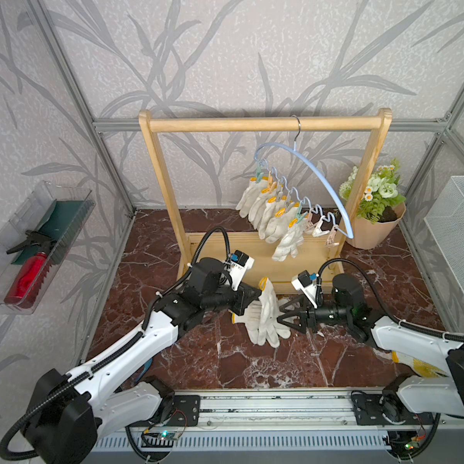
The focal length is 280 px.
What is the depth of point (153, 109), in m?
0.939
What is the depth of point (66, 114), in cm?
85.9
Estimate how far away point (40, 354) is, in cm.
76.1
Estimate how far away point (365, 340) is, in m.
0.646
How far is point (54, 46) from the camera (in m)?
0.763
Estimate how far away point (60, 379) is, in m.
0.415
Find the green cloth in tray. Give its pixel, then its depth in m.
(57, 225), 0.738 m
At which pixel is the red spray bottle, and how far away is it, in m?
(24, 289), 0.571 m
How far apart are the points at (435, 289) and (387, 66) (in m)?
0.770
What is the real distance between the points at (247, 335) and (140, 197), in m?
0.751
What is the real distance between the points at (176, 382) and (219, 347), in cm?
14.7
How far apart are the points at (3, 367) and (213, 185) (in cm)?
84.0
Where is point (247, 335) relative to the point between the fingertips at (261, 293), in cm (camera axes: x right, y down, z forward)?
-4.0, 15.4, 11.4
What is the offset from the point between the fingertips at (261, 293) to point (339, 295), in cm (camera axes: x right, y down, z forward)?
18.5, -1.2, -8.0
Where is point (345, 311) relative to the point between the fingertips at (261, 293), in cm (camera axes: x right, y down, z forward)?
19.9, 2.6, -8.1
